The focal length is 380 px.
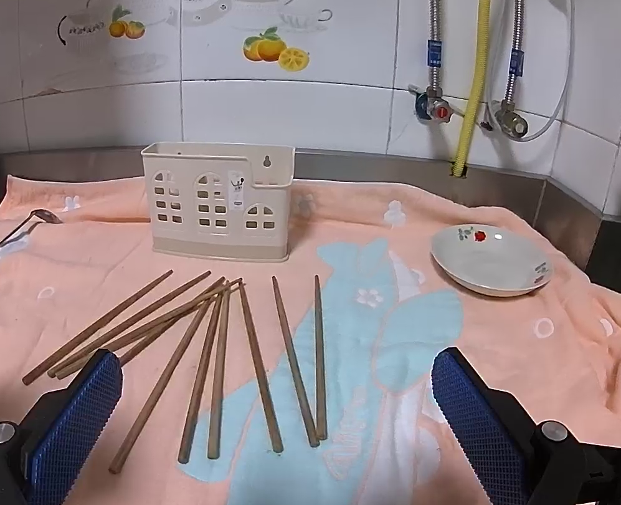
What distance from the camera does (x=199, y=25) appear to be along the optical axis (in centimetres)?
48.9

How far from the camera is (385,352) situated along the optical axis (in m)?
0.370

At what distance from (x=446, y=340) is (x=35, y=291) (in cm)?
49.6

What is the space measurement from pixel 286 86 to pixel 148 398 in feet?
1.521

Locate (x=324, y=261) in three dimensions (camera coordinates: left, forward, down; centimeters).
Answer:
(-1.9, 52.2, 1.2)

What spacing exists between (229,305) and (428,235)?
33.2cm

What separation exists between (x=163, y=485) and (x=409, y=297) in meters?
0.345

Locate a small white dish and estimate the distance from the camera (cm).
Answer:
(491,260), 52.7 cm

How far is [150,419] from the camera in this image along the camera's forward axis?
0.899 ft

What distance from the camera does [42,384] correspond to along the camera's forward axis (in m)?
0.278

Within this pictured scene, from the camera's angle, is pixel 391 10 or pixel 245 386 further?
pixel 391 10

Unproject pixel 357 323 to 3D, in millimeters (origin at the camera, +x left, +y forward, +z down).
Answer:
(-51, 411, 77)

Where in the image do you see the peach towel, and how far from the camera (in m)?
(493, 357), 0.361 m

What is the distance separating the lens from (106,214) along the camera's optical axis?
56.7 cm

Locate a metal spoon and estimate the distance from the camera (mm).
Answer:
(1, 245), 449 mm

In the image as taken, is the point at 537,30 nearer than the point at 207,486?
No

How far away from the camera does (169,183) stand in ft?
1.496

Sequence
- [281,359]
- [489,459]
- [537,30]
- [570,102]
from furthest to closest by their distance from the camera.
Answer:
1. [570,102]
2. [537,30]
3. [281,359]
4. [489,459]

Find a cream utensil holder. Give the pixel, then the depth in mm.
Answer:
(220, 202), 466 mm

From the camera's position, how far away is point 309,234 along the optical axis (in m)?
0.586

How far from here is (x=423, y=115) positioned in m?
0.556
